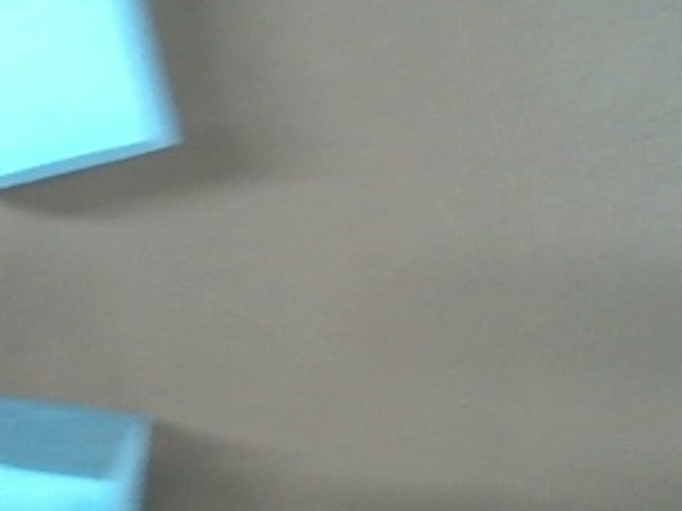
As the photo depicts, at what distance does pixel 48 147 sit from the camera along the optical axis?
0.669 feet

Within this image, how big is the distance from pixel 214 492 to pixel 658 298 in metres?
0.13

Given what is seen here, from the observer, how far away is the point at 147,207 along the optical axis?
10.35 inches

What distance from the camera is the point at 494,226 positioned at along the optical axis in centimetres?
27.0

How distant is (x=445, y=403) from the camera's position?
0.27 meters

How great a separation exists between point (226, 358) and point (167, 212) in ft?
0.14

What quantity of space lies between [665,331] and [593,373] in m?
0.02

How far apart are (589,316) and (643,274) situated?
0.059 ft

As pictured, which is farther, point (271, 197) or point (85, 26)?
point (271, 197)

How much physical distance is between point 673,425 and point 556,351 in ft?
0.12

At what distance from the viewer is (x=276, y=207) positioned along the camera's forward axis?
0.27 meters

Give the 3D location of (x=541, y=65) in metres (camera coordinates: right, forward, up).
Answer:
(0.052, 0.267, 0.050)

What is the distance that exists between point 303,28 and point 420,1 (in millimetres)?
32

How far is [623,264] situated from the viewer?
0.27 metres

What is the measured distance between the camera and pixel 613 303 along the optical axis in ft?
0.90

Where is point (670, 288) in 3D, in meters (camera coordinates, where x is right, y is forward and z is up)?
(0.087, 0.274, -0.009)

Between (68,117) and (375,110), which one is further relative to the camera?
(375,110)

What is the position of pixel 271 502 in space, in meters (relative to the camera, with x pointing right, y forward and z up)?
(-0.020, 0.273, -0.070)

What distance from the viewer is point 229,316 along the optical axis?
0.877ft

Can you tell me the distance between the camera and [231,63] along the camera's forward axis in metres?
0.26

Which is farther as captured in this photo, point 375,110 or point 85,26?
point 375,110
